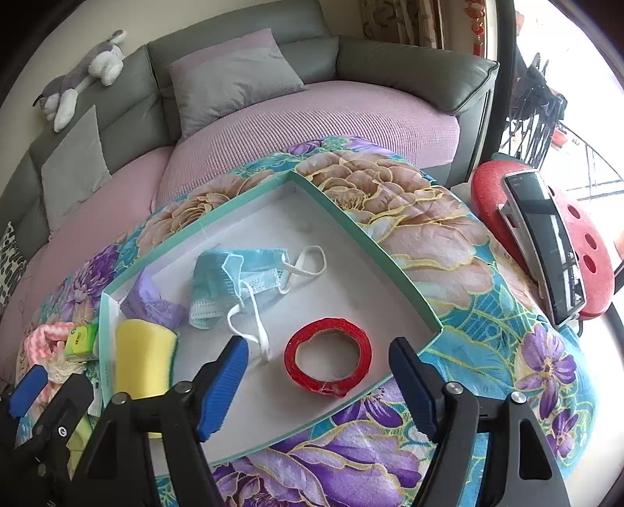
**Question:** For the log: distance between the point at (399, 125) and the point at (189, 142) (meters)? Just the number.
**Answer:** 0.531

**Question:** What's the distance to the point at (189, 142) from the camera position (meters)? Just the number.
**Answer:** 0.506

**Question:** Under 0.09 meters from the camera, the point at (381, 295)? Return a boolean.
**Answer:** False

**Question:** which is deeper the point at (394, 408) or the point at (188, 110)
**Answer:** point at (188, 110)

**Question:** Depth reading at the point at (399, 125) (meters)? Just the number.
**Answer:** 0.435

**Question:** Find the depth of the point at (348, 271). In meters, please. Just the number.
**Answer:** 0.197

